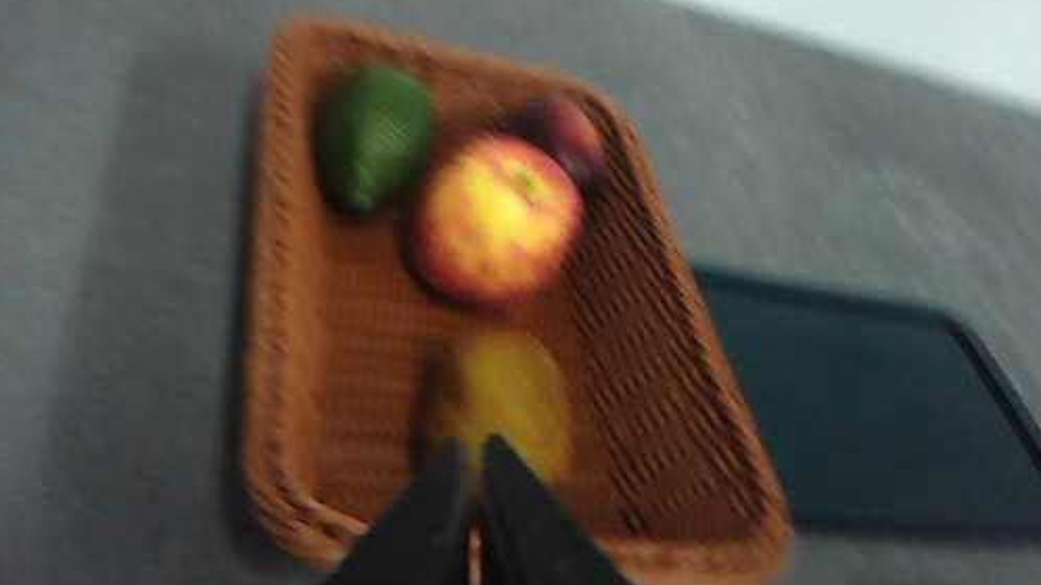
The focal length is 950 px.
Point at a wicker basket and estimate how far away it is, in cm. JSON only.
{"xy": [676, 492], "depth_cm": 37.3}
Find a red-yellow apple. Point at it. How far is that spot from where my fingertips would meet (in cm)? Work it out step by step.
Where the fingertips would meet: pixel (483, 465), depth ≈ 12.3 cm
Red-yellow apple: pixel (498, 214), depth ≈ 39.1 cm
Ahead = object depth − fingertip depth = 39.1 − 12.3 = 26.8 cm
Right of the fingertips ≈ 0.8 cm
Down from the fingertips ≈ -3.9 cm
Total distance = √(ahead² + right² + down²) = √(26.8² + 0.8² + (-3.9)²) = 27.1 cm
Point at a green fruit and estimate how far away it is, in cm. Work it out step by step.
Location: (373, 126)
Opposite edges: (316, 137), (431, 137)
Span in pixels = 431 − 316 = 115 px
True span ≈ 5.2 cm
Distance = focal length × true span ÷ span in pixels = 950 × 5.2 ÷ 115 = 43.0 cm
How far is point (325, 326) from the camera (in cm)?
39.5
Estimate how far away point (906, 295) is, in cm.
61.6
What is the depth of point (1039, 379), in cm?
60.2
